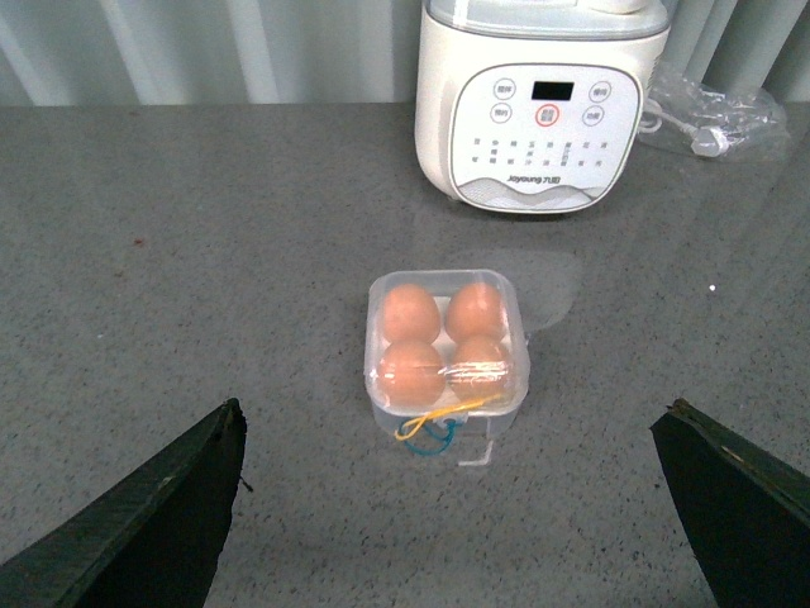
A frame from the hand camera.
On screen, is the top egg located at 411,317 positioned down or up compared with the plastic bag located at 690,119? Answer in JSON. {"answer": "down"}
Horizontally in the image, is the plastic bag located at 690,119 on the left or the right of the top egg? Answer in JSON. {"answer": "right"}
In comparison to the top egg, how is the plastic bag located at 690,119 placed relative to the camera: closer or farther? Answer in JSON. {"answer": "farther"}
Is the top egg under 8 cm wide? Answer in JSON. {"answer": true}
